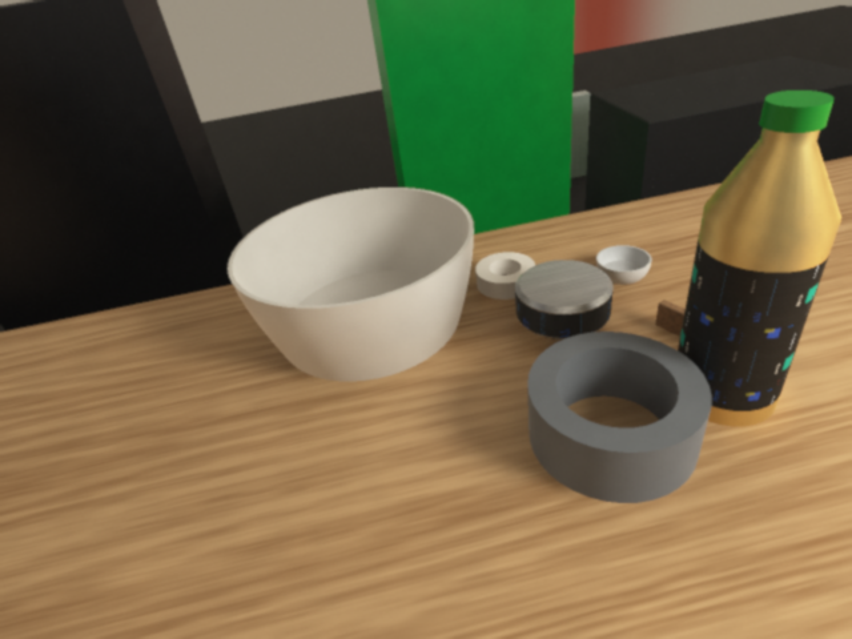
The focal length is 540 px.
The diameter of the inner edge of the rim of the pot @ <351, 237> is 21.0 cm.
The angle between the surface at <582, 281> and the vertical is 90°.
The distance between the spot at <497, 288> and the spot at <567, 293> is 8.1 cm.
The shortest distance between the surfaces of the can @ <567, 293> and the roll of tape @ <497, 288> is 0.5 cm.
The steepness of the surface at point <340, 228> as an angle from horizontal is 78°.
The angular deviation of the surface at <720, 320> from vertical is 0°.
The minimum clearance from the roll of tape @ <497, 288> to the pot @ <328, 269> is 1.9 cm.
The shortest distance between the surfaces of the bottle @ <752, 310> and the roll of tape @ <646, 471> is 0.4 cm.
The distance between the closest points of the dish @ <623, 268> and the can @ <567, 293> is 2.1 cm.
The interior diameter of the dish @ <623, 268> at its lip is 4.8 cm.
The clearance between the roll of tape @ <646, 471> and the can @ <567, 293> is 4.9 cm.
